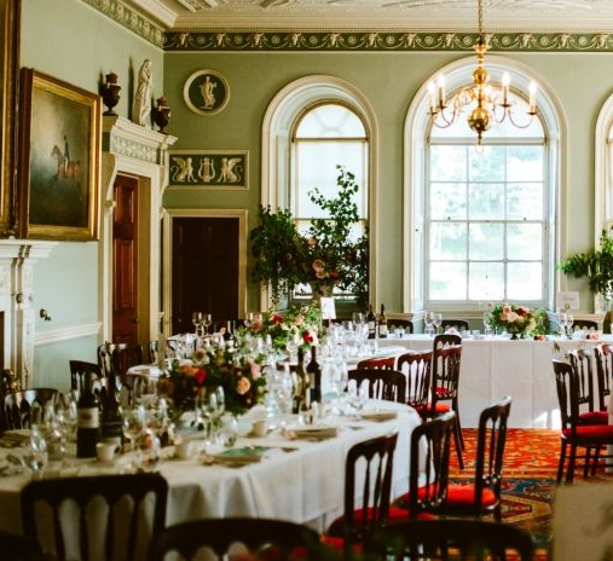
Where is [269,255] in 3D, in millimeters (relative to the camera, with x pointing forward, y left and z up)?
(11731, 451, 300)

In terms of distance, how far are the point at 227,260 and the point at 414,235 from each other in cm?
233

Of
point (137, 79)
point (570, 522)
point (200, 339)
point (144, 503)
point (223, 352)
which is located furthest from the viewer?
point (137, 79)

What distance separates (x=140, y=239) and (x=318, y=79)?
9.65 ft

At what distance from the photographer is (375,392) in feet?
21.9

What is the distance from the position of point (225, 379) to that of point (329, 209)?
721 centimetres

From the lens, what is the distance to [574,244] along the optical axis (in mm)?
11700

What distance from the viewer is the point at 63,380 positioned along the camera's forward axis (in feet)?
29.5

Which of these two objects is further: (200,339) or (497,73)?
(497,73)

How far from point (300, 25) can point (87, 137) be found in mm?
3662

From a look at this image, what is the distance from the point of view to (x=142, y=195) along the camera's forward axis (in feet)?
36.9

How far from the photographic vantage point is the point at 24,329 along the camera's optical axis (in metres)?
7.97

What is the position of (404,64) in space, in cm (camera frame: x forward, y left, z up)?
(1182, -120, 265)

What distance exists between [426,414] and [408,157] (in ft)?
15.2

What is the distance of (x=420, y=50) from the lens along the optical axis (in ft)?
38.8

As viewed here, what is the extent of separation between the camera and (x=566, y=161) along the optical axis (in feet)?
38.4

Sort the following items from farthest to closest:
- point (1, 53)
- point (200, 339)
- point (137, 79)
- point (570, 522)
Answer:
1. point (137, 79)
2. point (200, 339)
3. point (1, 53)
4. point (570, 522)

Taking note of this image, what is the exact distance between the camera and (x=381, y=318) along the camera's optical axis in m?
11.3

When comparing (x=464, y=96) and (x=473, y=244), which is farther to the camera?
(x=473, y=244)

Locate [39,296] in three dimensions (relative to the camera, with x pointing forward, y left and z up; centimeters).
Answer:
(848, 231, -14)

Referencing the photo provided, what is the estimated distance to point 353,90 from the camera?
1187cm

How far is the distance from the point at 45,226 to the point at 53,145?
740mm
